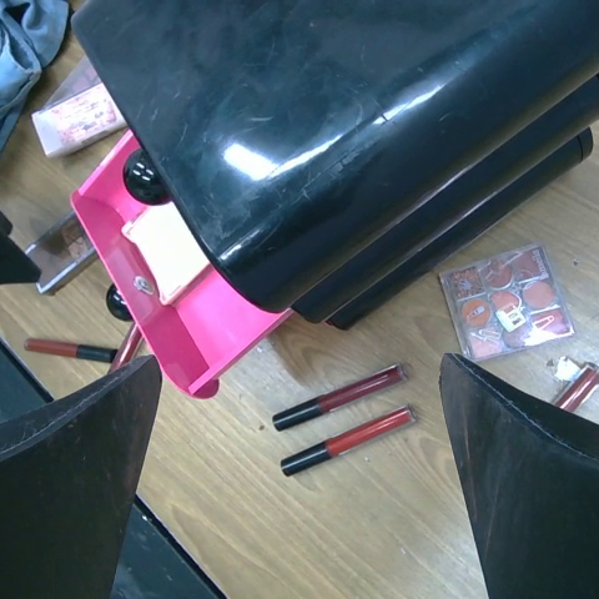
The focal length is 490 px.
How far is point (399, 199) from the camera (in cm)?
19.7
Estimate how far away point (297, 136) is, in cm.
18.9
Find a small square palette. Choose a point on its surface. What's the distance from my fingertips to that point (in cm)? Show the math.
Where the fingertips would meet: at (297, 367), depth ≈ 14.9 cm
Small square palette: at (507, 305), depth ≈ 32.9 cm
Forward = object depth - fingertip depth = 32.9 - 14.9 = 18.0 cm
Right of the fingertips ≈ 13.4 cm
Down from the fingertips ≈ -1.8 cm
Total distance = √(forward² + right² + down²) = √(18.0² + 13.4² + (-1.8)²) = 22.5 cm
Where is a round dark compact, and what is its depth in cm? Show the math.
Position in the image: (146, 187)
Opposite edges: (129, 157), (155, 205)
Size in pixels = √((155 - 129)² + (205 - 157)²) = 55 px
Physical size ≈ 2.7 cm
Distance from the camera = focal length · physical size / size in pixels = 490 · 2.7 / 55 = 24.1 cm
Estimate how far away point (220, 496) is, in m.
0.38
